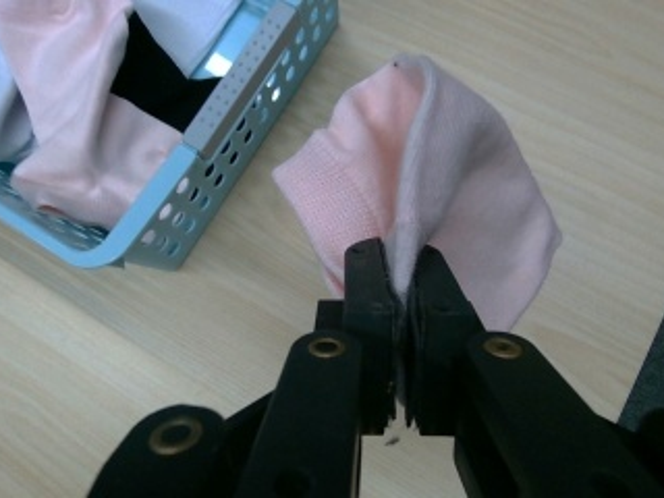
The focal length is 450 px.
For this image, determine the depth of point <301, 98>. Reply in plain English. The range from the camera to point <301, 98> is 11.1 inches.
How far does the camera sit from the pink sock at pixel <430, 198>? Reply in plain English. From where the picture was taken, the pink sock at pixel <430, 198> is about 4.2 inches away.
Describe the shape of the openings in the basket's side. Round to oval holes
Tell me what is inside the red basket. The basket is blue; it holds fabric items.
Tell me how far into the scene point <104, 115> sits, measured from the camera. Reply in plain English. Seen from the camera, point <104, 115> lies at a depth of 9.6 inches.
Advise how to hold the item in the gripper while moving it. Keep the jaws closed firmly on the fabric.
